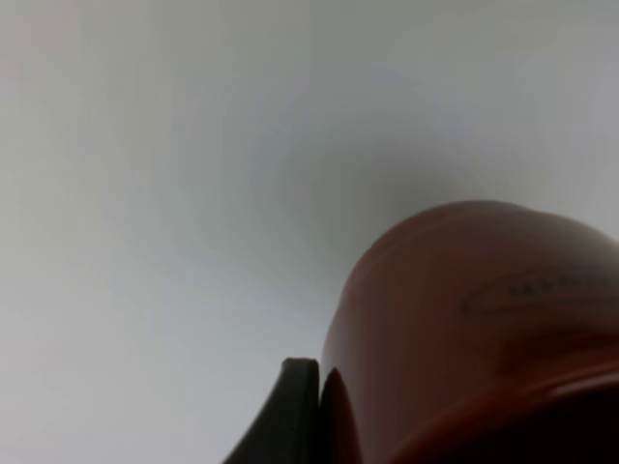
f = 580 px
**depth of pixel x=315, y=173**
Maybe 19.2 centimetres.

**depth of pixel x=331, y=85**
Maybe 18.3 centimetres.

**depth of pixel x=53, y=275**
Maybe 20.1 centimetres.

